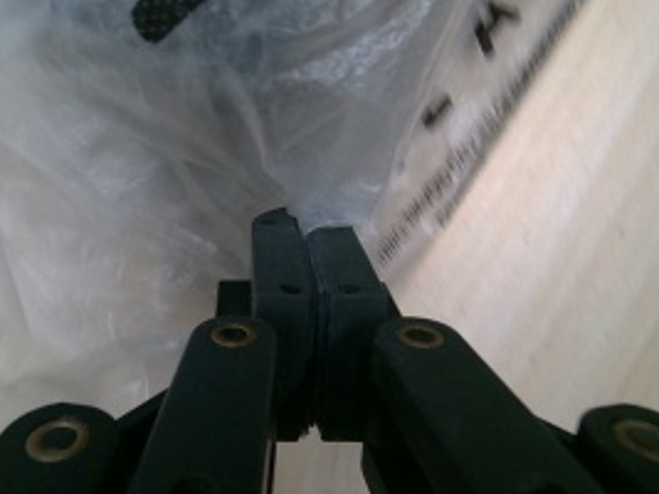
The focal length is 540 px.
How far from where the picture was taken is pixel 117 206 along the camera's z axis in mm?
124

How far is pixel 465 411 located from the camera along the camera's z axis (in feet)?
0.207

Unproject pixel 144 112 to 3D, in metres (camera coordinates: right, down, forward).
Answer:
(-0.044, -0.032, 0.123)

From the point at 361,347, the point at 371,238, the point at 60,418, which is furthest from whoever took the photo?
the point at 371,238

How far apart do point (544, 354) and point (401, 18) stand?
82 mm

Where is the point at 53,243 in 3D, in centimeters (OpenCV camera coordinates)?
(-6.8, -0.1, 12.4)

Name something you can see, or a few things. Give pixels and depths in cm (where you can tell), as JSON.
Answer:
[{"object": "bag", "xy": [299, 102], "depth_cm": 12.1}, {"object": "plastic film", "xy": [144, 206]}]

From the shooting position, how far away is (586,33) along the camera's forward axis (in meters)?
0.136

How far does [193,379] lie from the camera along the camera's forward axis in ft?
0.211

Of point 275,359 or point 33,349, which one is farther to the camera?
point 33,349

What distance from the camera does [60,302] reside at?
12.6 centimetres

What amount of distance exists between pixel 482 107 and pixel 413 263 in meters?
0.040

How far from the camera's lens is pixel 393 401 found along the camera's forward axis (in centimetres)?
7.0

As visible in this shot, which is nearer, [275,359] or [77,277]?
[275,359]

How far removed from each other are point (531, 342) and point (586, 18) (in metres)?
0.078

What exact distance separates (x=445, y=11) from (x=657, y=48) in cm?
5.4

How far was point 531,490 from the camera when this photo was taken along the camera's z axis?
0.053 meters

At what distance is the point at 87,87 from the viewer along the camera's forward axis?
0.121 metres
